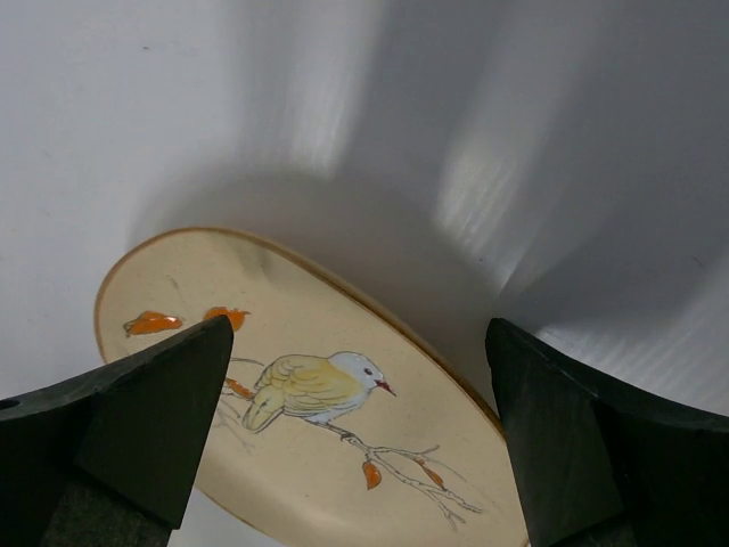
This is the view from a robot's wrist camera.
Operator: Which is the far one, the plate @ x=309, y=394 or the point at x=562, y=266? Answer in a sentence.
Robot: The plate @ x=309, y=394 is further away.
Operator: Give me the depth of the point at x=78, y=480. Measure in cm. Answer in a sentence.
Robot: It's roughly 7.4 centimetres from the lens.
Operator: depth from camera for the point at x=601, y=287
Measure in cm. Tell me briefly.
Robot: Depth: 12.5 centimetres.
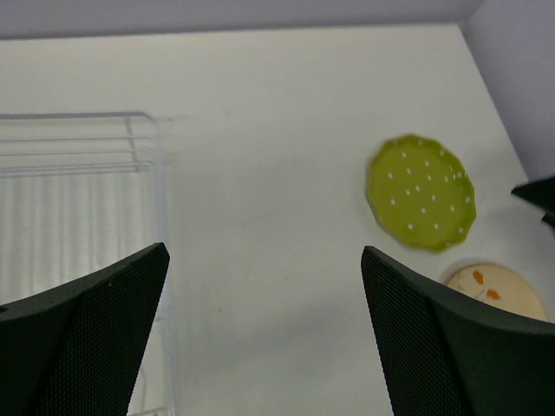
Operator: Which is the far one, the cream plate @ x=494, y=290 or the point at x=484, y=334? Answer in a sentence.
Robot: The cream plate @ x=494, y=290 is further away.
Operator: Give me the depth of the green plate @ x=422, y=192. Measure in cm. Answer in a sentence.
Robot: It's roughly 54.2 centimetres from the lens.
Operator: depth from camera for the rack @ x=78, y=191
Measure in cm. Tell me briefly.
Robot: Depth: 42.2 centimetres.
